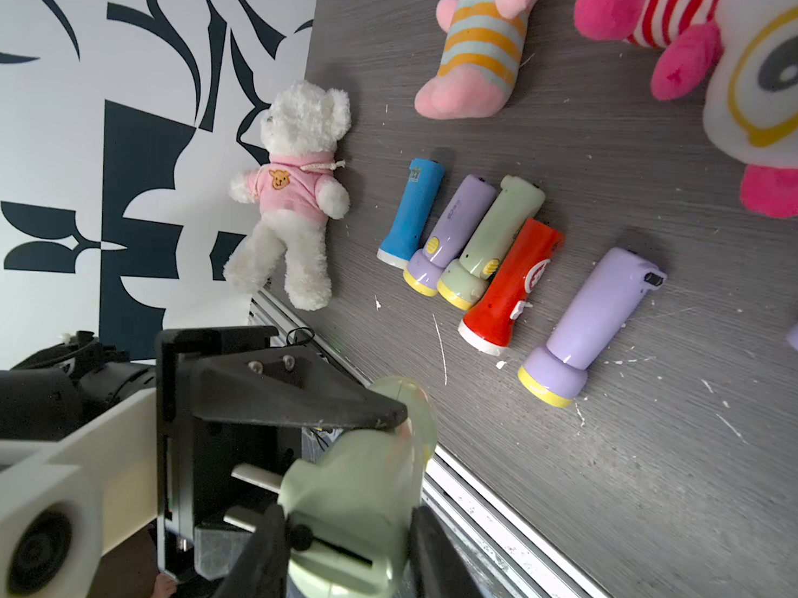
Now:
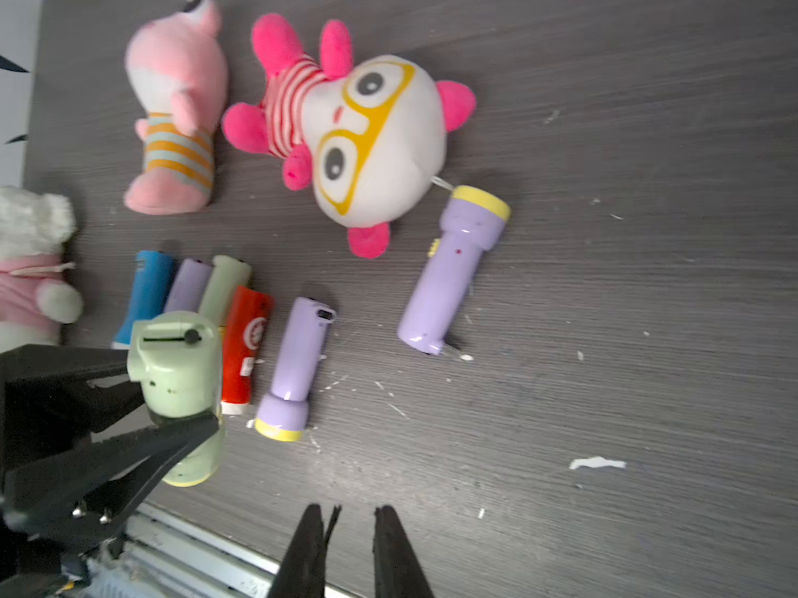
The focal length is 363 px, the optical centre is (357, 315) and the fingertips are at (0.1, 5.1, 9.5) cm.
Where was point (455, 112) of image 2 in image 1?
out of view
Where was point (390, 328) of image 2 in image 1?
[762, 319]
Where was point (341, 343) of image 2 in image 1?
[658, 316]
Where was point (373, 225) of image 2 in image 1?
out of view
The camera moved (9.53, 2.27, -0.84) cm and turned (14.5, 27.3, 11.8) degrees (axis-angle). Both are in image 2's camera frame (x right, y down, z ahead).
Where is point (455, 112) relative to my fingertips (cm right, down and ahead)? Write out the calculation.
Match in image 1: out of view, so can't triangulate
Estimated depth ≈ 26.9 cm
Right of the camera ≈ 7.3 cm
Down from the camera ≈ -14.0 cm
From the fingertips = (right, down, depth) - fingertips = (7.3, -14.0, 26.9) - (0.1, 5.1, 9.5) = (7.2, -19.1, 17.4) cm
Is that point where the fingertips would close? no
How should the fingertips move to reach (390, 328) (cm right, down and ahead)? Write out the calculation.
Match in image 1: (762, 319)
Lens distortion: small
Corrected for the turn = (762, 319) rotated by (-14.5, -27.3, -11.8) degrees = (500, 353)
Disparity in x = 500 - 390 = 110 px
Pixels from centre = 500 - 357 = 143 px
Depth = (focal length × move right - pixels from centre × move ahead) / disparity = (363 × 9.53 - 143 × (-0.84)) / 110 = (3459.39 - (-120.12)) / 110 = 3579.51 / 110 = 32.5 cm
Right of the camera = (x - centre x) × depth / focal length = (390 - 357) × 32.5 / 363 = 3.0 cm
Down from the camera = (y - centre y) × depth / focal length = (328 - 315) × 32.5 / 363 = 1.2 cm
From the fingertips = (right, down, depth) - fingertips = (3.0, 1.2, 32.5) - (0.1, 5.1, 9.5) = (2.9, -3.9, 23.0) cm
Is that point where the fingertips would close? no
